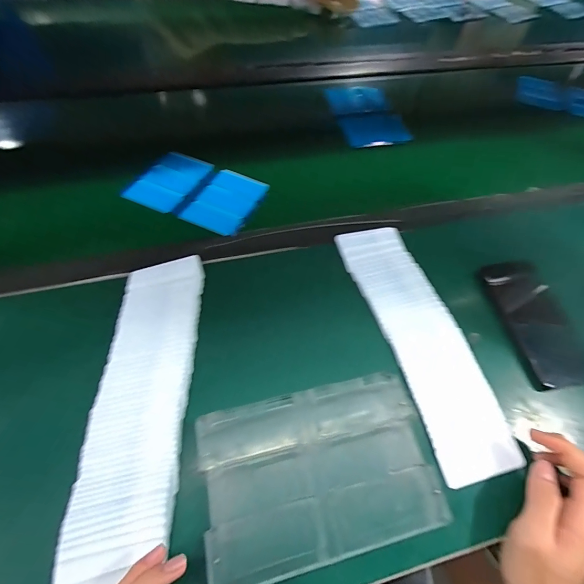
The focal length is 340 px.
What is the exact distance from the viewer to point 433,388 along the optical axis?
1.159ft

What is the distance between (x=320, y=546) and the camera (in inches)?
11.12

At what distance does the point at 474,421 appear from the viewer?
34.2 centimetres

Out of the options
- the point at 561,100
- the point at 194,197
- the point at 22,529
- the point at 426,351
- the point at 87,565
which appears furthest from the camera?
the point at 561,100

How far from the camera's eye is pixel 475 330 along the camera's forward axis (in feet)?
1.294

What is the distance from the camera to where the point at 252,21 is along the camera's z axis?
41.03 inches

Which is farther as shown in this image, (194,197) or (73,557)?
(194,197)

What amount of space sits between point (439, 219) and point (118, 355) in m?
0.452

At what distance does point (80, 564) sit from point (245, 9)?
1.327 metres

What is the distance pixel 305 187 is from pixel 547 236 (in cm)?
38.6

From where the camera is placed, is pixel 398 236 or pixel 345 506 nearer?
pixel 345 506

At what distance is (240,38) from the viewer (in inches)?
41.75

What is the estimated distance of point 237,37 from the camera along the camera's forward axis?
106.1 centimetres

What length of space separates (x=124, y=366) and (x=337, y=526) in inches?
9.77

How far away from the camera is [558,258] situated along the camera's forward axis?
1.565 feet

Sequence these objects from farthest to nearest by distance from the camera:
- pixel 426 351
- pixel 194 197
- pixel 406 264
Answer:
pixel 194 197, pixel 406 264, pixel 426 351

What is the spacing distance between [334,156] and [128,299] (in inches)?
16.28

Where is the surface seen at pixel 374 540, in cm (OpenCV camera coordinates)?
(6.9, 20.5, 28.8)

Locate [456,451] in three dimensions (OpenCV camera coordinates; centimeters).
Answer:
(15.9, 15.3, 32.9)

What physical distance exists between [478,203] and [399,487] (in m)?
0.416

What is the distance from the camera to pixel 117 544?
282mm

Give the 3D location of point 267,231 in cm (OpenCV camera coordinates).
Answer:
(-3.2, -8.3, 45.4)

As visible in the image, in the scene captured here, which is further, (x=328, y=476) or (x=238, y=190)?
(x=238, y=190)
